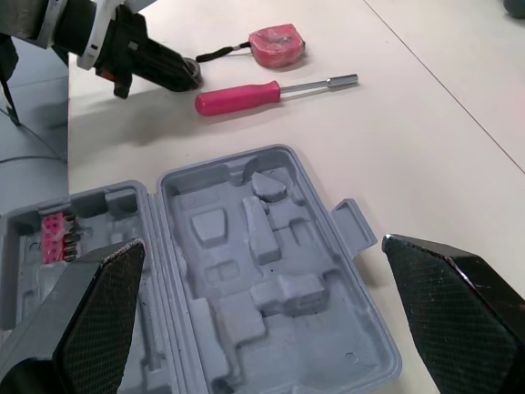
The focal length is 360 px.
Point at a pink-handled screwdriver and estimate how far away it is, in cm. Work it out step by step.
Position in the image: (243, 97)
Endpoints: (196, 106), (357, 76)
Size in the image = √((357 − 196)² + (106 − 76)²) = 164 px
Physical size ≈ 17.5 cm
Distance from the camera = focal length × physical size / size in the image = 360 × 17.5 / 164 = 38.4 cm
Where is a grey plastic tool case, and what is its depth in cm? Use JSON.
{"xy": [261, 331], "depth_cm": 23.3}
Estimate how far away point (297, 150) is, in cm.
33.1
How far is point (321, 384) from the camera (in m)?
0.21
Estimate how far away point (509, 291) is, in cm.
6.6
